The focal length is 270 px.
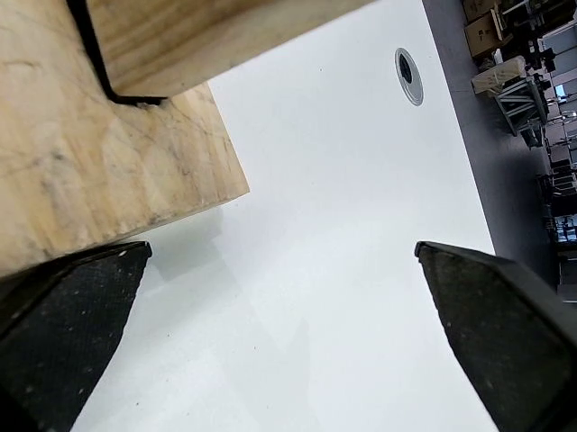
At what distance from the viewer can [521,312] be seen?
60 millimetres

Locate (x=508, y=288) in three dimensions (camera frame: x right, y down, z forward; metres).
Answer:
(0.051, 0.013, 0.063)

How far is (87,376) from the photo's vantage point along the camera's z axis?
73mm

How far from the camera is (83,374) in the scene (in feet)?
0.238

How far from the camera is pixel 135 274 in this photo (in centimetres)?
9.1

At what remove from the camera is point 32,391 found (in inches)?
2.32

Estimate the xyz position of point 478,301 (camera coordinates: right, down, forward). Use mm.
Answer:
(50, 18, 71)

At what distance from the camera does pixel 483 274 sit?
2.72 inches

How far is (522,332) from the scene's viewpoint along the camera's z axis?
0.060 meters

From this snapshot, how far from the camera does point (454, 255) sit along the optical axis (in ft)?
0.261

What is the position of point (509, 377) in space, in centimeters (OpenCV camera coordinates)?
(5.1, 3.3, 6.2)

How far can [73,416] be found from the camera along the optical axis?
0.228ft
